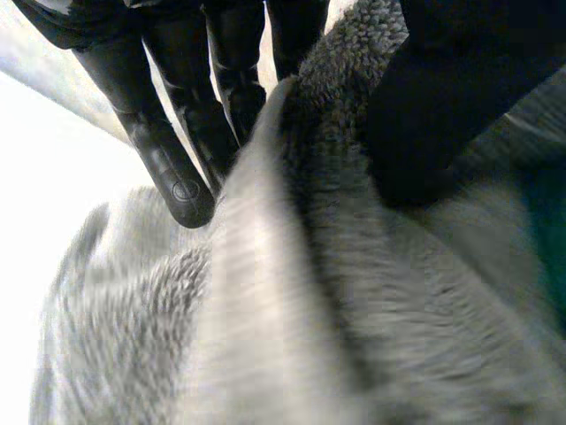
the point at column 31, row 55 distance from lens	453 millimetres
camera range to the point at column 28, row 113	453 millimetres
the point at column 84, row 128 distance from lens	463 millimetres
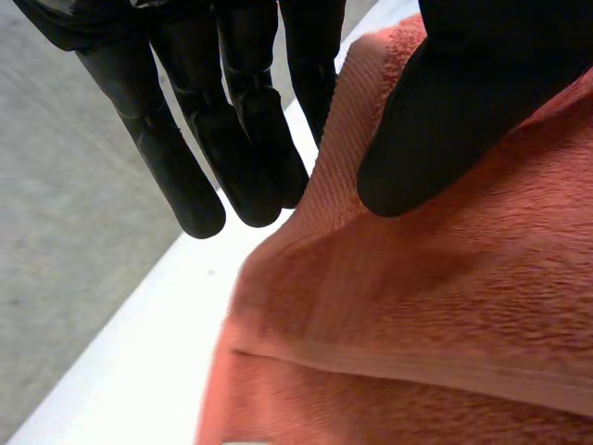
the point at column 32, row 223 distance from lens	443 millimetres
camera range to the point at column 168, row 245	533 millimetres
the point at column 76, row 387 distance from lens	386 millimetres
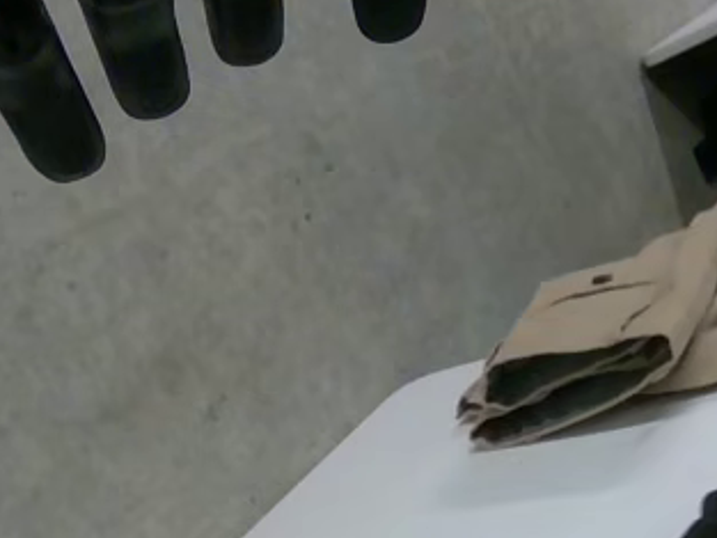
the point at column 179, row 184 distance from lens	864 millimetres
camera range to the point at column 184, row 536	755 millimetres
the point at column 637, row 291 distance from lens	623 millimetres
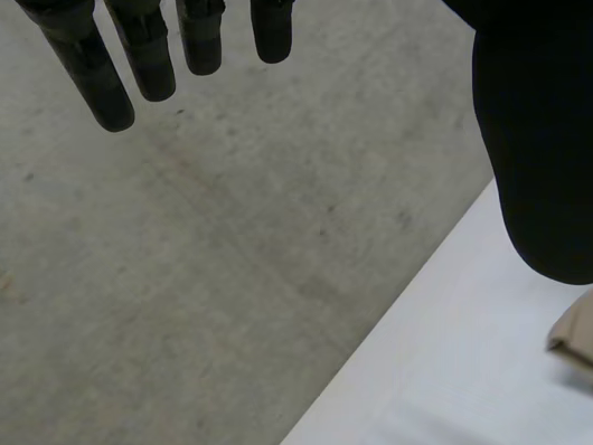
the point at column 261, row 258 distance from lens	630 millimetres
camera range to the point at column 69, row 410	537 millimetres
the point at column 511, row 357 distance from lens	373 millimetres
